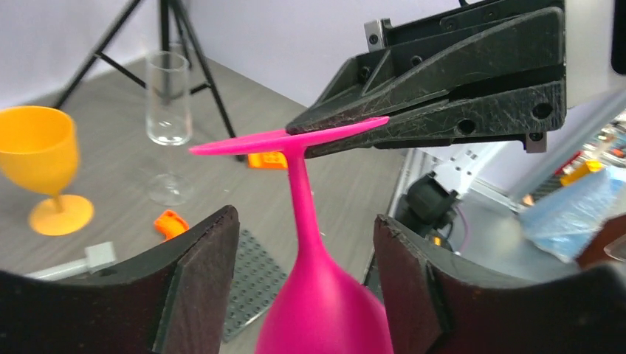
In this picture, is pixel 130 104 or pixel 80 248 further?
pixel 130 104

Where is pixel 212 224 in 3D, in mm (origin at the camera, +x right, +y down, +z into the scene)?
(-37, 17, 117)

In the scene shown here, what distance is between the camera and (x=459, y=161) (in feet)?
1.68

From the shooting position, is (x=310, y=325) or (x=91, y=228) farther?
(x=91, y=228)

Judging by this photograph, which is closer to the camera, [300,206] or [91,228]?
[300,206]

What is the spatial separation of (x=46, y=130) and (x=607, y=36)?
524 mm

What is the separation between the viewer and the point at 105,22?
0.70 m

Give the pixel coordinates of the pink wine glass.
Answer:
(317, 310)

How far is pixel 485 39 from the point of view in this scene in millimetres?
132

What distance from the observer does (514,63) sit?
133 mm

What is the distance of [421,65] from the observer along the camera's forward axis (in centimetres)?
14.0

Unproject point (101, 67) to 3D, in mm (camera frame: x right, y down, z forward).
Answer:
(-487, -255, 727)

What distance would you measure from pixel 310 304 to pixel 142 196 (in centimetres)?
49.5

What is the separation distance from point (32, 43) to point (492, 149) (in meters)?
0.83

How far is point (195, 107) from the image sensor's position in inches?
28.66

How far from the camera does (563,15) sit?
12.3cm

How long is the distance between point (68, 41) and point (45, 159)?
0.43 metres

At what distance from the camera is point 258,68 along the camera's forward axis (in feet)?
2.92
